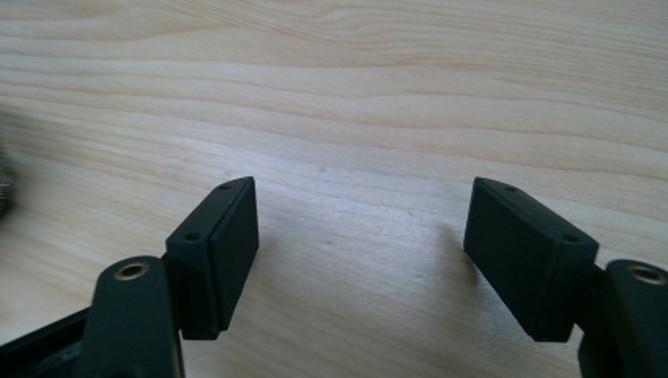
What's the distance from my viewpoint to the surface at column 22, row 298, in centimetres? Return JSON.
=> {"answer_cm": 10.1}
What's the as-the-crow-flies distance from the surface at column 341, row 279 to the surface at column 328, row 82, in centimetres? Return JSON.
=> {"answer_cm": 7.9}
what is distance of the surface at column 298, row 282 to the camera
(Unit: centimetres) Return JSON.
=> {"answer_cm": 10.3}
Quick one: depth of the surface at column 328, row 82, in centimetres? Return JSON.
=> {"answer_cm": 14.0}
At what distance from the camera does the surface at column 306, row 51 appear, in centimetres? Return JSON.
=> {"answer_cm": 14.8}
